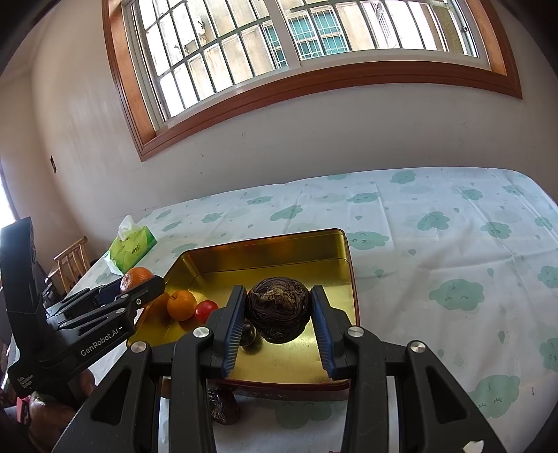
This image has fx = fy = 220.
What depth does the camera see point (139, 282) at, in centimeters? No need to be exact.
About 17 centimeters.
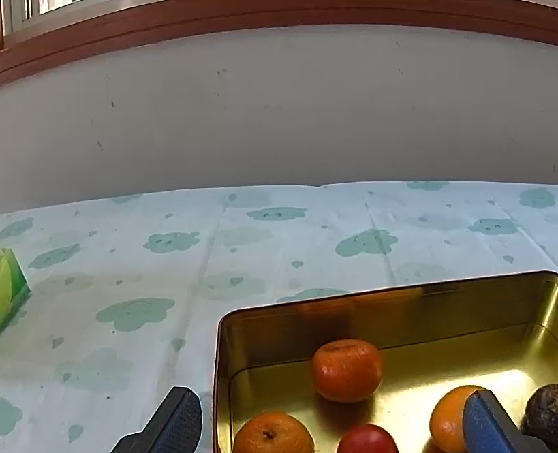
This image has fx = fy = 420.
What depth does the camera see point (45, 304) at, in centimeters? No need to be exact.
About 36 centimeters.
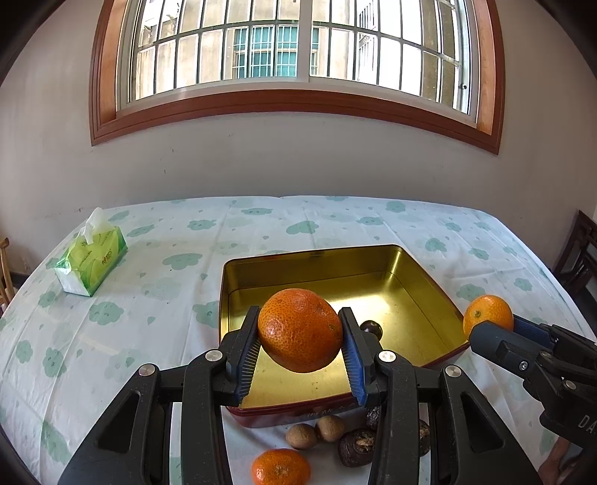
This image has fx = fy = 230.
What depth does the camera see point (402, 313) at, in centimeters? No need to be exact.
About 26 centimeters.
